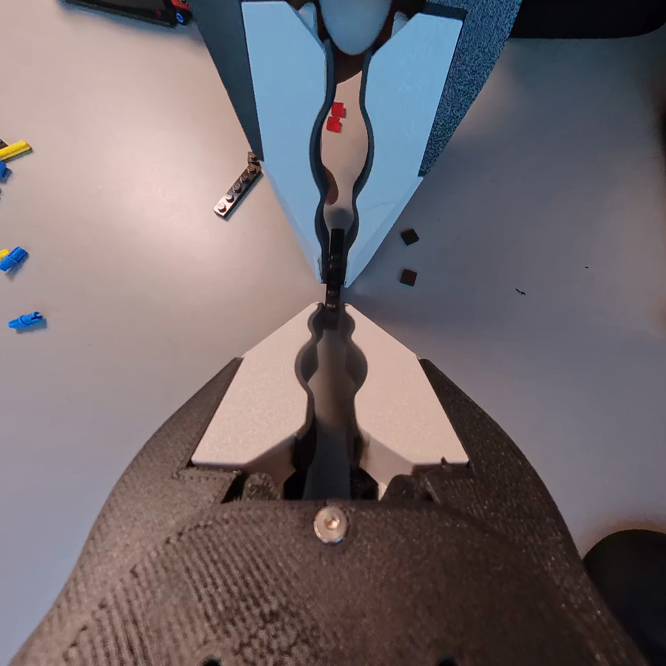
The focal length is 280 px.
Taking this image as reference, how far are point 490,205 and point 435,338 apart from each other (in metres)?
0.096

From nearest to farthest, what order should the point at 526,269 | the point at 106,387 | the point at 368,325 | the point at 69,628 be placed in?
the point at 69,628 → the point at 368,325 → the point at 106,387 → the point at 526,269

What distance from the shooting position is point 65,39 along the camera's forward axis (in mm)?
200

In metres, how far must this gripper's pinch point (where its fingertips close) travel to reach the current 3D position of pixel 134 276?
0.116

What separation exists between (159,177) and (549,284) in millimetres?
249

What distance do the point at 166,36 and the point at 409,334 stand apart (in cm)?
27.6

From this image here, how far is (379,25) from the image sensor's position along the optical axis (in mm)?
99

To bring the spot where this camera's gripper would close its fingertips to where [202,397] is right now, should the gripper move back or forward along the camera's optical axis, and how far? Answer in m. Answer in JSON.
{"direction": "back", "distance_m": 0.072}

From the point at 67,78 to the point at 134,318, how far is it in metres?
0.186

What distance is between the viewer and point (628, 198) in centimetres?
18.0

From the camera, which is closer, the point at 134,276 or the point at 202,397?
the point at 202,397

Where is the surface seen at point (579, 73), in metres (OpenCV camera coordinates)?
(0.180, -0.190, 0.204)

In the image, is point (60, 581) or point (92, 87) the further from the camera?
point (92, 87)

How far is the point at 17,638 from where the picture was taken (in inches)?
4.80

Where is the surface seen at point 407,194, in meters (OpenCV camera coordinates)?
(0.030, -0.056, 0.113)

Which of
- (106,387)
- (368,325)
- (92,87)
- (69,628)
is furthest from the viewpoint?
(92,87)

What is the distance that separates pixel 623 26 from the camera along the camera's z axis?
20.7cm

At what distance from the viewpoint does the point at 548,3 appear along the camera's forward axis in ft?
0.645

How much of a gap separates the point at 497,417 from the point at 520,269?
0.292ft

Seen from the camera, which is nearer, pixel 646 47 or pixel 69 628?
pixel 69 628

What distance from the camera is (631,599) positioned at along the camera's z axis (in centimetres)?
11.7

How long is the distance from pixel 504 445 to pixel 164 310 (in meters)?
0.168

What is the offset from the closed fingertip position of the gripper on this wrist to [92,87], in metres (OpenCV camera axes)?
(-0.165, -0.154, 0.039)

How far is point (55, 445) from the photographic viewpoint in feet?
0.459

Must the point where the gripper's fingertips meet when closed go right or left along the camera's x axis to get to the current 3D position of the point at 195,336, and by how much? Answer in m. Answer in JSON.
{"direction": "left", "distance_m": 0.076}

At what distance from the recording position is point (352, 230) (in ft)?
0.439

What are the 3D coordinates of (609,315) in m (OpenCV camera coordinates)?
(0.160, -0.010, 0.162)
